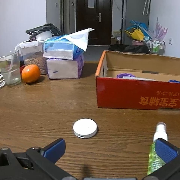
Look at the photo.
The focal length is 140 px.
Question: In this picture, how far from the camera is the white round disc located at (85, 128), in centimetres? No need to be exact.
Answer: 24 cm.

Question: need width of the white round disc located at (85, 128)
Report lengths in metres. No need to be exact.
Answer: 0.04 m.

